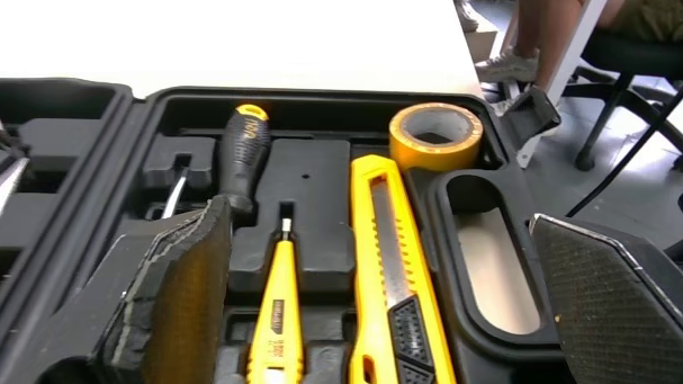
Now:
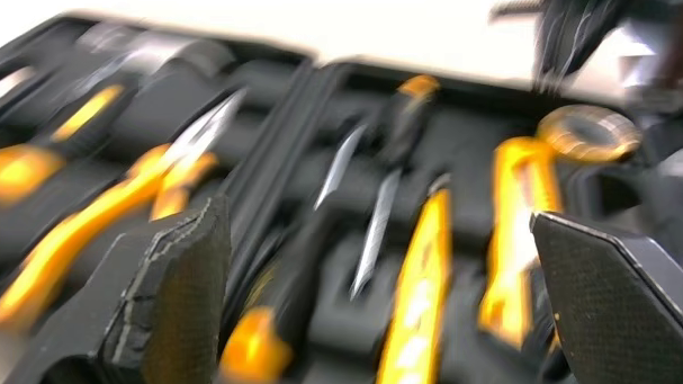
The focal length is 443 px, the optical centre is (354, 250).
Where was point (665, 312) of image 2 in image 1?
on the gripper
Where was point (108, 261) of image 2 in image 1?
on the gripper
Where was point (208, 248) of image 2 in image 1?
on the gripper
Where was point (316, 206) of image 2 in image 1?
hidden
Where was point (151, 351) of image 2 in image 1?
on the gripper
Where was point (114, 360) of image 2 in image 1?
on the gripper
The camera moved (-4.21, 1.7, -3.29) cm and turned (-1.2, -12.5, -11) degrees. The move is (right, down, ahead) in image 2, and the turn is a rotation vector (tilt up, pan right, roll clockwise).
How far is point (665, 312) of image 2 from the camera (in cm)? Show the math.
Same point in image 1: it moves with the camera, so can't triangulate
Depth by eye ≈ 6.0 cm
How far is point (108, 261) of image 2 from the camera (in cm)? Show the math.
Same point in image 1: it moves with the camera, so can't triangulate
Depth by eye ≈ 6.5 cm
